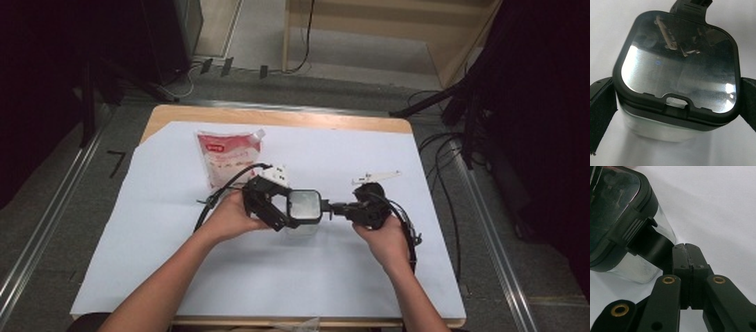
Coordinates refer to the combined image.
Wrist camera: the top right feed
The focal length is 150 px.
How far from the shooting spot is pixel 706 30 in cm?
9.7

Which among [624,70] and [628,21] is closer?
[624,70]

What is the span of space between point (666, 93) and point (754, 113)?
0.162ft

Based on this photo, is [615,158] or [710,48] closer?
[710,48]

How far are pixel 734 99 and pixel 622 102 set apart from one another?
5.6cm

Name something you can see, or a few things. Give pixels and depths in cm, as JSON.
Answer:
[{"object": "squarish metal container", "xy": [677, 69], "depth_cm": 7.9}]

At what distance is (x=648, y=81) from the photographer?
0.239ft

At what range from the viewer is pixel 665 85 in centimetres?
7.4

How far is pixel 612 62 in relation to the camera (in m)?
0.179

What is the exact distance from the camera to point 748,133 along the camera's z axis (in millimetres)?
177

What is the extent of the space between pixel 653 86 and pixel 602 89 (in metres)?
0.029

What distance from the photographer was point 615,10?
8.67 inches

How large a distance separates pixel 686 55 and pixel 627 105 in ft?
0.137

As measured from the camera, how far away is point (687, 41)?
3.50 inches

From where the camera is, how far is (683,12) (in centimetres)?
10.1

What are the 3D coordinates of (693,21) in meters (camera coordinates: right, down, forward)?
(0.013, -0.040, 0.098)

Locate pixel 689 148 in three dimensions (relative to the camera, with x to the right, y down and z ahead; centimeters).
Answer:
(1.6, 6.6, 15.4)
